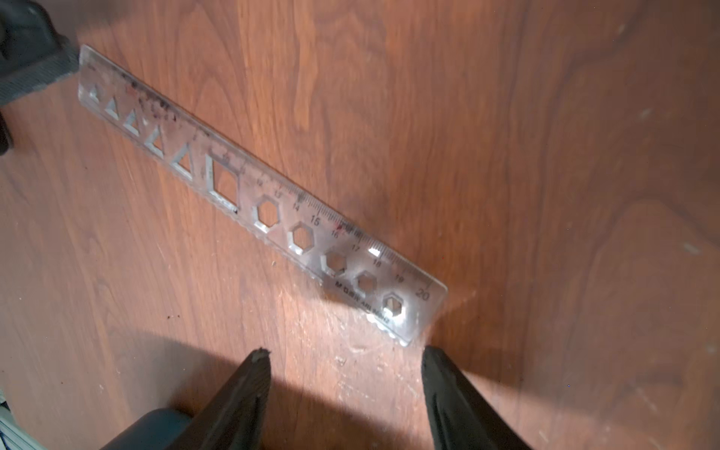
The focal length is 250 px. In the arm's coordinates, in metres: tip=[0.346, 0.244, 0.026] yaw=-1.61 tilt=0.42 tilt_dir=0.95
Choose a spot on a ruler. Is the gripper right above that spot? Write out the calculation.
Ruler: pixel (398, 296)
Going straight down, the gripper lands at: (364, 338)
Offset right in the picture ≈ 0.013 m
Offset up in the picture ≈ 0.023 m
Picture right, in the arm's axes = (cos(yaw), sin(yaw)) = (cos(-1.61), sin(-1.61)) = (-0.039, -0.999)
Picture up, in the arm's axes = (-sin(yaw), cos(yaw)) = (0.999, -0.039)
Move = offset right × picture right + offset up × picture up = 0.013 × (-0.039, -0.999) + 0.023 × (0.999, -0.039) = (0.022, -0.014) m
Target = tip + move = (0.346, 0.244) + (0.022, -0.014) = (0.368, 0.230) m
Distance to move = √(0.022² + (-0.014)²) = 0.026 m
Lined up (within 0.02 m)? 0.026 ≥ 0.02, so no
